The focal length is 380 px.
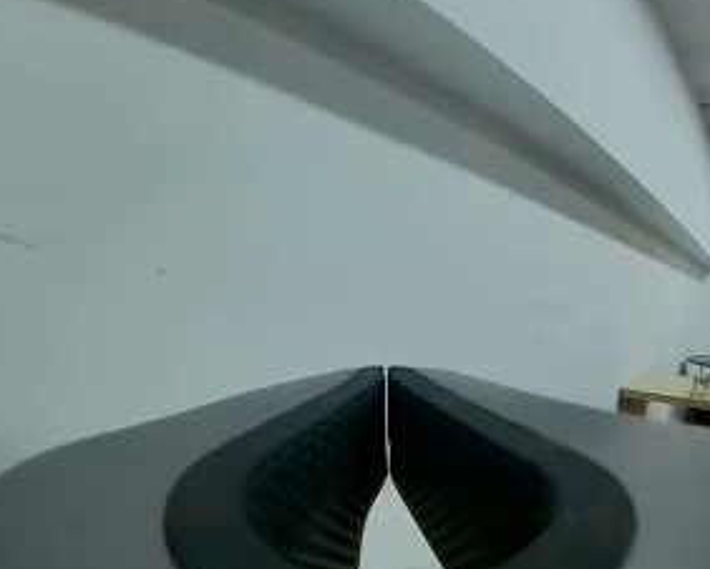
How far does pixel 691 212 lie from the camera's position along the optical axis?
1.715m

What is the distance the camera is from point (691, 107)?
2130 mm

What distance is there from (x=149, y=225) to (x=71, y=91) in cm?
19.0

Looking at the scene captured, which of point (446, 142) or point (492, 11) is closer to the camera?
point (492, 11)

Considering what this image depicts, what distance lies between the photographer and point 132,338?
1.441 ft

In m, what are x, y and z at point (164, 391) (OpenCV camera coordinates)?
(-0.235, 0.141, 0.466)

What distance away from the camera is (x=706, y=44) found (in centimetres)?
186.0

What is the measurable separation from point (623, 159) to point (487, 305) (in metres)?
0.670

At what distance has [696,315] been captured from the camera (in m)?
2.565

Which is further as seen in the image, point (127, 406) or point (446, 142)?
point (446, 142)

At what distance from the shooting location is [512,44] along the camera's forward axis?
0.583m

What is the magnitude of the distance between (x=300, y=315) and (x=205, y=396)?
0.555 ft

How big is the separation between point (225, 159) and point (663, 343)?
2.385m

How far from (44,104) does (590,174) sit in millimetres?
1341

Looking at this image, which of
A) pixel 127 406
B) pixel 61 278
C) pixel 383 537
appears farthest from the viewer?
pixel 383 537

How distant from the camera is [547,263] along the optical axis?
3.171ft

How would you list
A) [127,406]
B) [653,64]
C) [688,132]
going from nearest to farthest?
[127,406], [653,64], [688,132]

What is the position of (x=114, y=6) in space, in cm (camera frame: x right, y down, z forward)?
(-32.5, -33.6, 36.2)

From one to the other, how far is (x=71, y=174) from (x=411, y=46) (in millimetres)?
556

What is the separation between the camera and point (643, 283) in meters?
1.523

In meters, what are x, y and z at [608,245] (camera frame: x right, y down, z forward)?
(0.932, -0.104, 1.241)

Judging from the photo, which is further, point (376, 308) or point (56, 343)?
point (376, 308)

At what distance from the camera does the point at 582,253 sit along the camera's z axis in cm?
110.1
